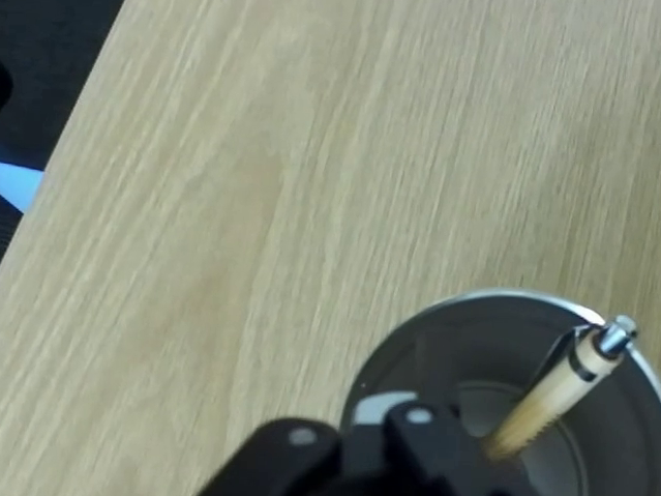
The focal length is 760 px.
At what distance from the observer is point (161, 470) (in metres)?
0.304

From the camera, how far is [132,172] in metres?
0.355

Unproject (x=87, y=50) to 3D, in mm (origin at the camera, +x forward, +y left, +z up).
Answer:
(644, 189, 156)

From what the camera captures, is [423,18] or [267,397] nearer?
[267,397]

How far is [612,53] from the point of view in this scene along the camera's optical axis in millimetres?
351

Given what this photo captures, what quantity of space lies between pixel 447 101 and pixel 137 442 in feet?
0.651

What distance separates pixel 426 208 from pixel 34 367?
0.571ft

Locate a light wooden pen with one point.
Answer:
(558, 391)

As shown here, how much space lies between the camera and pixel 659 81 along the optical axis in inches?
13.48

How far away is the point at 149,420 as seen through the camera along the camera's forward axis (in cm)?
31.2

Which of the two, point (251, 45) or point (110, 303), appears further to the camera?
point (251, 45)

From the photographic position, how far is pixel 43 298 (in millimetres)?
338

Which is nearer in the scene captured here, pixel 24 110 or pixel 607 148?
pixel 607 148

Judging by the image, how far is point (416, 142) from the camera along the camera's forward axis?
0.345 metres

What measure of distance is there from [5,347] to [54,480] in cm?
6.0

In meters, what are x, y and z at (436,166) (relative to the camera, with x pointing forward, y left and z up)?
(0.339, -0.047, 0.037)

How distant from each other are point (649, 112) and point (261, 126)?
178 mm

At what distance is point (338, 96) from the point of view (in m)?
0.358
